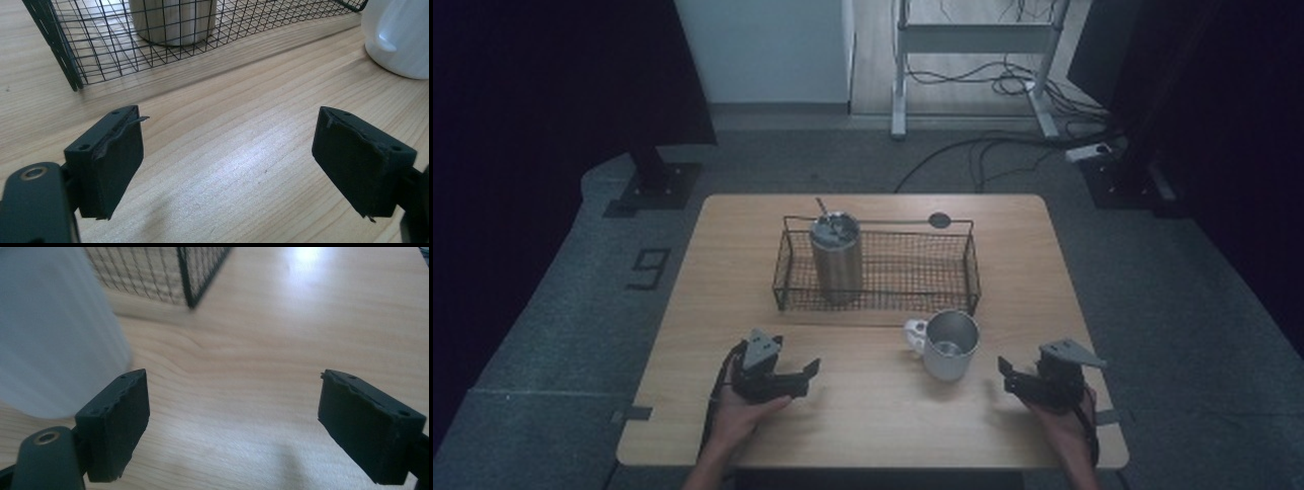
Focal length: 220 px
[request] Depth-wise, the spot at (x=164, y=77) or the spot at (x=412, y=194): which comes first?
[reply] the spot at (x=412, y=194)
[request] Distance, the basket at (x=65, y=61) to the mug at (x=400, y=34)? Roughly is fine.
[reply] 280 mm
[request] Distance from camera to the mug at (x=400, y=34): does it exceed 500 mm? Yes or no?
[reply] no
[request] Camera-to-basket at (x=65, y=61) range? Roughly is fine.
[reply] 150 mm
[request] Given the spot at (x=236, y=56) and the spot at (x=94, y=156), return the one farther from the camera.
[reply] the spot at (x=236, y=56)
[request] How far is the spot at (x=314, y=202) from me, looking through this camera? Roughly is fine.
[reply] 137 mm
